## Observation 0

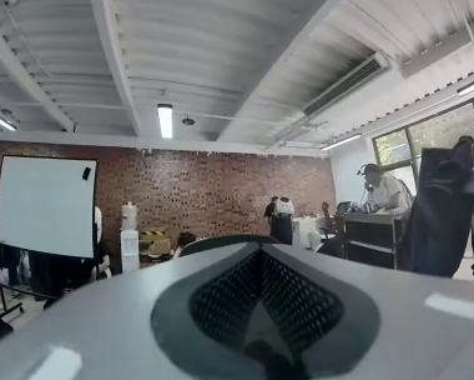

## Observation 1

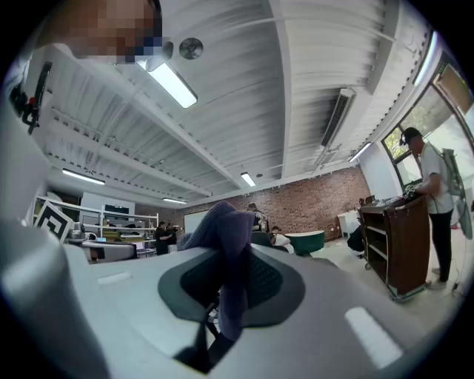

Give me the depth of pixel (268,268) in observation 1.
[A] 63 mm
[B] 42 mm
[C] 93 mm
A
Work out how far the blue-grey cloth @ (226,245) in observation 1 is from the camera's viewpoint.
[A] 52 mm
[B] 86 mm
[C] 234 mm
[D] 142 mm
B
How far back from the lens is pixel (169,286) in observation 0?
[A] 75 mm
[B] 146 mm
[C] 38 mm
A
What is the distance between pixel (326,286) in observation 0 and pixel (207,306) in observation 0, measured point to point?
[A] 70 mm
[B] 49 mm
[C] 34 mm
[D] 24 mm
B
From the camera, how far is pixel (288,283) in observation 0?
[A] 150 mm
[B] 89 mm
B
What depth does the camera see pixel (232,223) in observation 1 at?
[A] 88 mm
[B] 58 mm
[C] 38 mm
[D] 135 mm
A
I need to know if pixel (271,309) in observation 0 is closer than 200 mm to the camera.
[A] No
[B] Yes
B
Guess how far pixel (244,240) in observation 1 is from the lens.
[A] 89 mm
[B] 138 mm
A
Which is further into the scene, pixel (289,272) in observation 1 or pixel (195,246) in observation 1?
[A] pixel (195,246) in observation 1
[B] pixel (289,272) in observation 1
A
